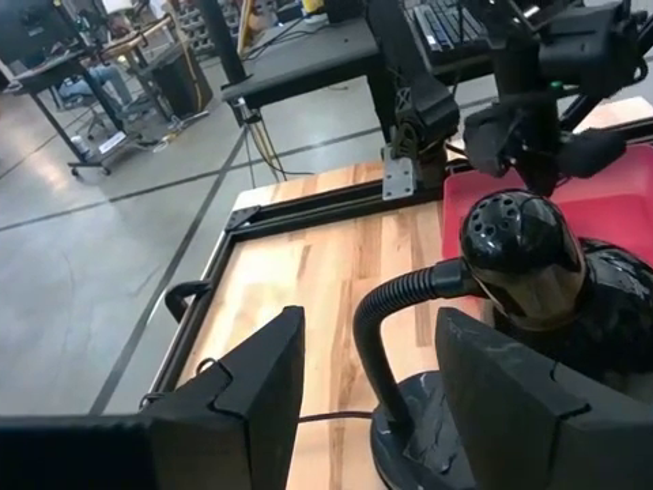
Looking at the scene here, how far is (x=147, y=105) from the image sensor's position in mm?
4317

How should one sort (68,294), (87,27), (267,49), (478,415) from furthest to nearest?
(87,27) > (68,294) > (267,49) > (478,415)

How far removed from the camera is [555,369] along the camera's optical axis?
7.1 cm

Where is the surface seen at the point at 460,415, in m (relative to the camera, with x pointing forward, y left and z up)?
(0.090, -0.028, -0.035)

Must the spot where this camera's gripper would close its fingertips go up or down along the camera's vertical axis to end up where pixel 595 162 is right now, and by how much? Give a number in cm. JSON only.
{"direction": "up", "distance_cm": 10.1}

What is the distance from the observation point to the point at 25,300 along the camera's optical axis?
2.721m

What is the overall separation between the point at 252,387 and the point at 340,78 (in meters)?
1.001

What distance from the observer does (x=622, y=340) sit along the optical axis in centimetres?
25.9

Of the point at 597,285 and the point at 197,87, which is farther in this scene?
the point at 197,87

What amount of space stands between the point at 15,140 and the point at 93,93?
1.936m

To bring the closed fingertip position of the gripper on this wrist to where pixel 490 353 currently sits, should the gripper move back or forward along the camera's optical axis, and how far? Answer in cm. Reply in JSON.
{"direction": "back", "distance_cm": 3.1}

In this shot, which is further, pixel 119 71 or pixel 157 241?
pixel 119 71

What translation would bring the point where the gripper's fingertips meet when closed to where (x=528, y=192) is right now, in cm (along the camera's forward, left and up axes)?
(11.6, -9.3, 4.7)

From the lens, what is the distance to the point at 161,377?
23.00 inches

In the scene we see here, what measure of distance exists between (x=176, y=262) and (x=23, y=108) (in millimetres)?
4006

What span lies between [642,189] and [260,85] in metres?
0.791

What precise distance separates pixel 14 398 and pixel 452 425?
2347 millimetres

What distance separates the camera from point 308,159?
9.504 ft

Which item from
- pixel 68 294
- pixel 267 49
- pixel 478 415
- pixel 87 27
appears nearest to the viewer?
pixel 478 415

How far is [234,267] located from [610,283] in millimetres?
580

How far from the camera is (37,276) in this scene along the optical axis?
9.542 ft

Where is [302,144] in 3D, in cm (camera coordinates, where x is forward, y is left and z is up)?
(309.3, 16.5, 69.8)

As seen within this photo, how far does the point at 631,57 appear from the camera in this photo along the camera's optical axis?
38.6 centimetres

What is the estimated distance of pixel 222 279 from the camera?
28.64 inches

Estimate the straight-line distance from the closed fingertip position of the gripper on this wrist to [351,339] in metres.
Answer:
0.444

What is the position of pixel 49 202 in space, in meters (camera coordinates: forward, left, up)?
(3.916, 2.458, 0.379)

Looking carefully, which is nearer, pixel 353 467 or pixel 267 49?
pixel 353 467
